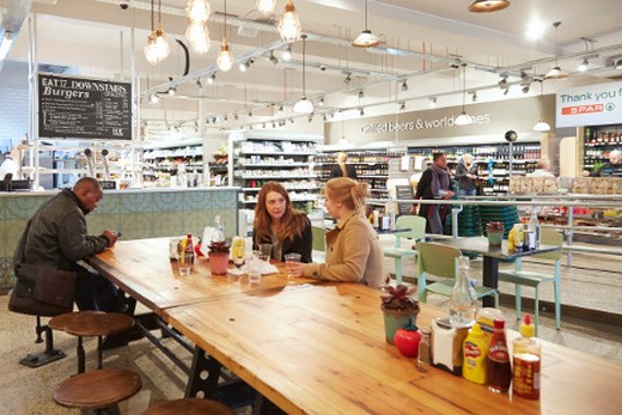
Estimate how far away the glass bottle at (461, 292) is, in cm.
152.1
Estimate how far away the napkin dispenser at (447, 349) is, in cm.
139.9
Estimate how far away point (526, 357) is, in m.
1.250
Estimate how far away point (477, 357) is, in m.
1.335
